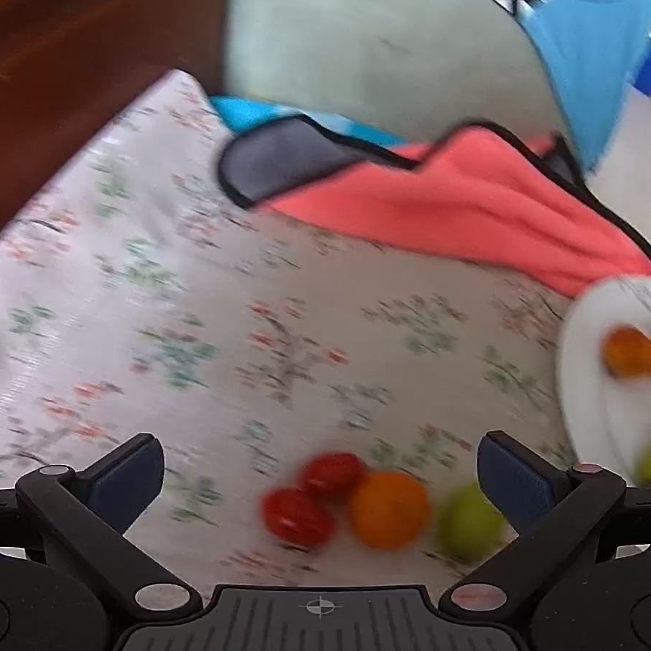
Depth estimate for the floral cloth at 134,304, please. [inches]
The camera is 11 inches from the floral cloth at 134,304.
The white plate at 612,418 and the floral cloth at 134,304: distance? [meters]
Roughly 0.26 meters.
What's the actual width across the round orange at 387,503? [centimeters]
3 centimeters or so.
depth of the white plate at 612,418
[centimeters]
It's about 26 centimeters away.
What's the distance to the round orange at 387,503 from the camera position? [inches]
Roughly 8 inches from the viewpoint.
